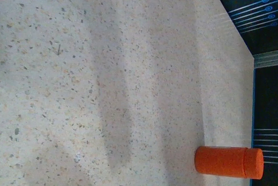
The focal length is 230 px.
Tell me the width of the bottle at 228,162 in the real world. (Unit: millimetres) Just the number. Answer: 51
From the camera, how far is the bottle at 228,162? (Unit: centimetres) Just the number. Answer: 38.8
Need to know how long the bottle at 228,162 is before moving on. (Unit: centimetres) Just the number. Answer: 11.8
